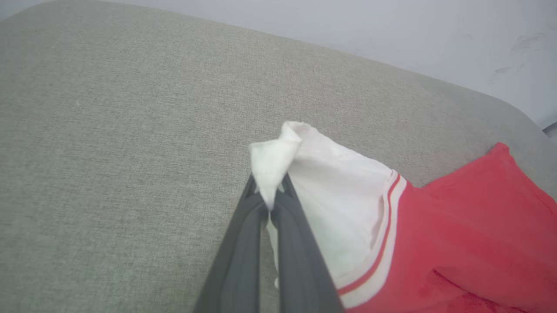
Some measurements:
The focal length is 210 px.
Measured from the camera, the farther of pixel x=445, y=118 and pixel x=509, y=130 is pixel x=509, y=130.
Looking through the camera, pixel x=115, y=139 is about 18.1cm away.
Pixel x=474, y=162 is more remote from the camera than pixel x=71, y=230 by 13.7cm.
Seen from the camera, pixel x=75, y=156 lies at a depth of 16.5cm.
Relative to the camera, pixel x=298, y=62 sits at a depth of 32.9cm.
